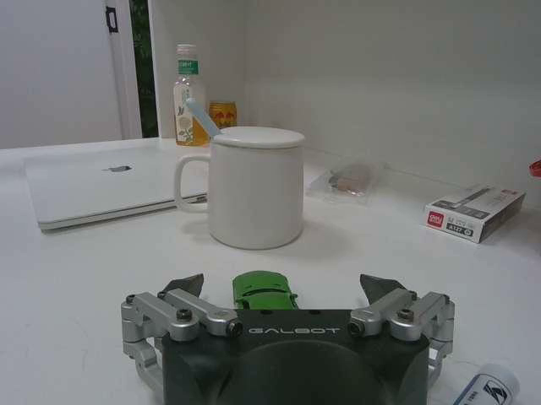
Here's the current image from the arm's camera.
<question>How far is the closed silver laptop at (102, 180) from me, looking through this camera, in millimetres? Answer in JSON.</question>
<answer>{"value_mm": 436}</answer>
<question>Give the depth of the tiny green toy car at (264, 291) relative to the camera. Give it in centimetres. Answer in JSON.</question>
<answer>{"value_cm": 20.2}</answer>
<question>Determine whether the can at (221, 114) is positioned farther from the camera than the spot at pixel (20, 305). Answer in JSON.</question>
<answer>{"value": true}</answer>
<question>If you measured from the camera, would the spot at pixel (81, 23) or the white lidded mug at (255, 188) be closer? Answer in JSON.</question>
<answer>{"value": "white lidded mug at (255, 188)"}</answer>
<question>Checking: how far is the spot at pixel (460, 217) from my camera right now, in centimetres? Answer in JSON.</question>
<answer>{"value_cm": 32.7}</answer>
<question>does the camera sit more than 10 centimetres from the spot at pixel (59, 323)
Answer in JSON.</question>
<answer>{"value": true}</answer>
